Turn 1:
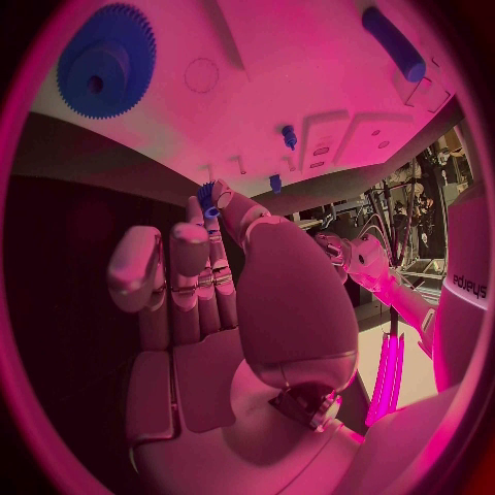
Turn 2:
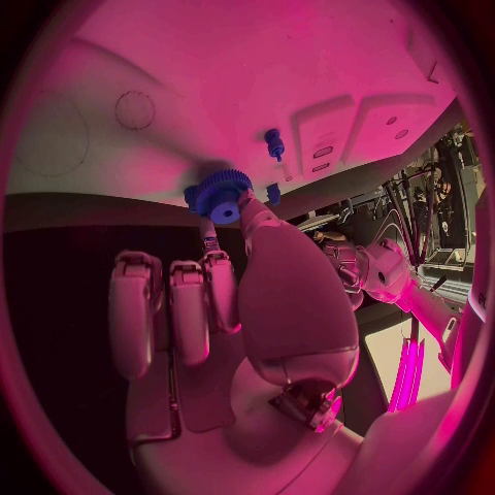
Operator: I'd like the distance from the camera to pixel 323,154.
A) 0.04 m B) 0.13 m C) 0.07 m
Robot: B) 0.13 m
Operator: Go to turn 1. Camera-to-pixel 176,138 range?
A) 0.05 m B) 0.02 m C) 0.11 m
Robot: C) 0.11 m
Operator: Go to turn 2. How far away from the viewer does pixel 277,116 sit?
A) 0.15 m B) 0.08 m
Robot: B) 0.08 m
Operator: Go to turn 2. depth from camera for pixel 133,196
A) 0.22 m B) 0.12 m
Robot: B) 0.12 m
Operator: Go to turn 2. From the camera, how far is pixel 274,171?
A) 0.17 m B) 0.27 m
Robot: A) 0.17 m
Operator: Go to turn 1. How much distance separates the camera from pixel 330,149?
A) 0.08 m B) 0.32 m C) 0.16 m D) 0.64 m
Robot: C) 0.16 m
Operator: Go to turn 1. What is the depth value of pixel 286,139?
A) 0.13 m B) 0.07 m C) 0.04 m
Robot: A) 0.13 m
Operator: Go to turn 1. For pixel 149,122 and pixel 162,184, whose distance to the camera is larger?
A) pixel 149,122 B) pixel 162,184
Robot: B) pixel 162,184
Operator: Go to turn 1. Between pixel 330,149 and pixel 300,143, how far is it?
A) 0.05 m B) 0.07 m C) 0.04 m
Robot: A) 0.05 m
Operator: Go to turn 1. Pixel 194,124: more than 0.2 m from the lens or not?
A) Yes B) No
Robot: B) No
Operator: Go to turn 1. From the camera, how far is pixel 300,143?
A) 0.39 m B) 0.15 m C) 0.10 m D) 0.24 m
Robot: B) 0.15 m
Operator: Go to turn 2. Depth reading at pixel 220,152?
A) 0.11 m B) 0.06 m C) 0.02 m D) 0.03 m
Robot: A) 0.11 m
